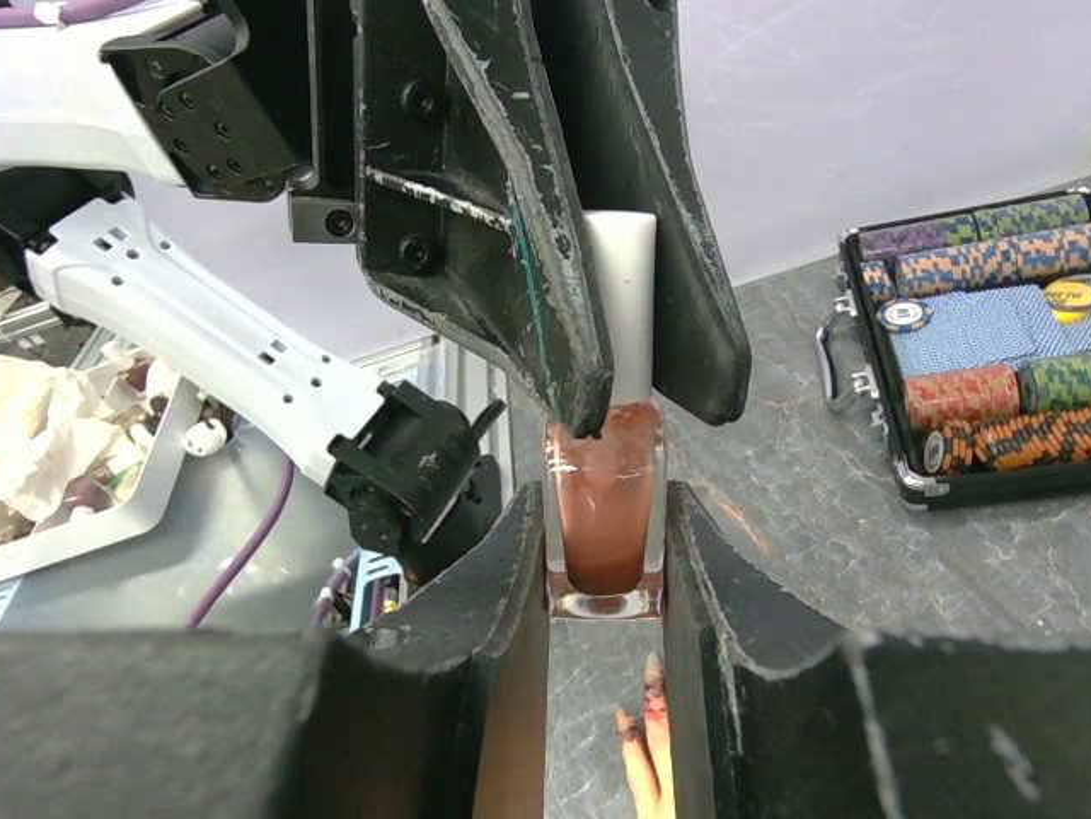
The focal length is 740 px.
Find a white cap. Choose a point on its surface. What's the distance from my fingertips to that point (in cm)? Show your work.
Where the fingertips would meet: pixel (610, 495), depth ≈ 15.0 cm
White cap: pixel (619, 229), depth ≈ 11.3 cm
Forward = object depth − fingertip depth = 11.3 − 15.0 = -3.7 cm
Right of the fingertips ≈ 0.2 cm
Down from the fingertips ≈ -4.5 cm
Straight-line distance = √(forward² + right² + down²) = √((-3.7)² + 0.2² + (-4.5)²) = 5.8 cm
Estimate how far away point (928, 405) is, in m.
0.481
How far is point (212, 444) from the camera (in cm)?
71.9
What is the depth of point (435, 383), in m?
0.716
